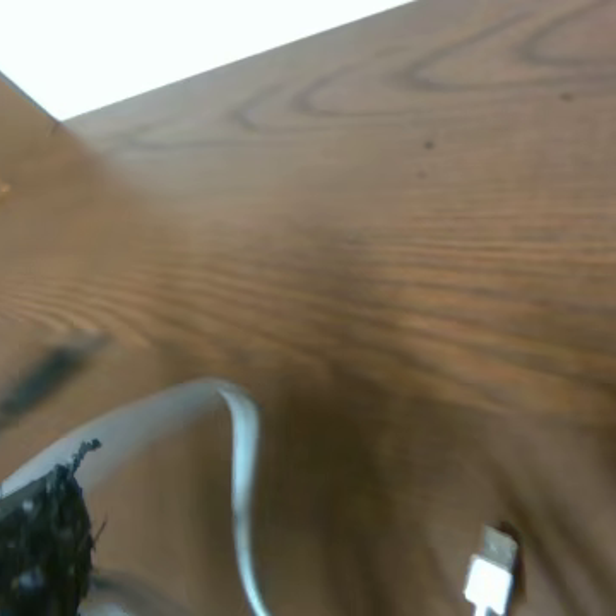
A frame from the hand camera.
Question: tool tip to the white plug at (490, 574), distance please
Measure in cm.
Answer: Distance is 13.6 cm.

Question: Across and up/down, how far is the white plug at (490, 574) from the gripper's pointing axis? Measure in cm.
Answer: The gripper should go 5.4 cm to the right and 10.2 cm down.

